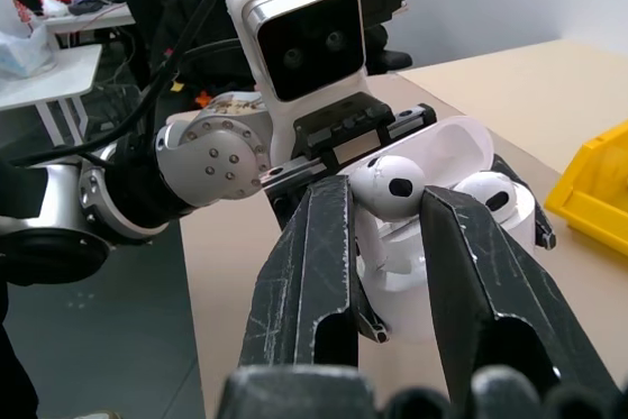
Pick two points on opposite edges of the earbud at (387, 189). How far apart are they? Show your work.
Actual size ≈ 1.4 cm
Edges: (387, 155), (387, 220)
Size in pixels = 220 - 155 = 65 px
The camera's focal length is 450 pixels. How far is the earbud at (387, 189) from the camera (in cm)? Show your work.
Distance from the camera = focal length × actual size / size in pixels = 450 × 1.4 / 65 = 9.7 cm
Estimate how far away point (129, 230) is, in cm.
28.1
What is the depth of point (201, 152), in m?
0.25
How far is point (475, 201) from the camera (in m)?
0.08
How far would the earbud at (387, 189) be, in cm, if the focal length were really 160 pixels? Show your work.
Distance from the camera = focal length × actual size / size in pixels = 160 × 1.4 / 65 = 3.4 cm
